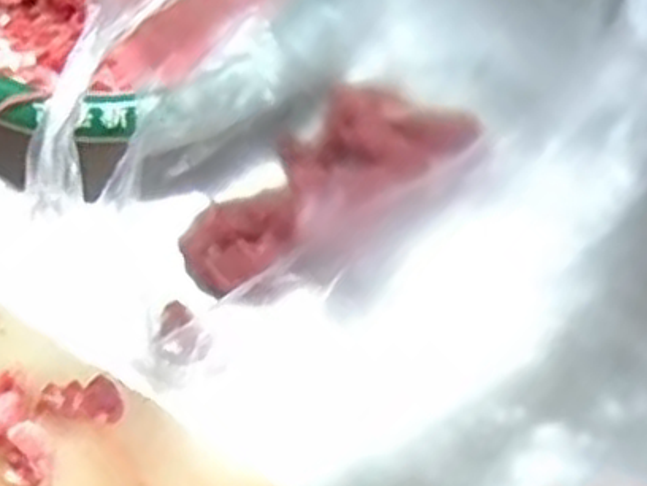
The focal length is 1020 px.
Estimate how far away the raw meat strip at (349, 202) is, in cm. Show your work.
Edges: (203, 291), (434, 108)
Physical size ≈ 14.7 cm
Size in pixels = √((434 - 203)² + (291 - 108)²) = 295 px
Distance from the camera = focal length × physical size / size in pixels = 1020 × 14.7 / 295 = 50.8 cm
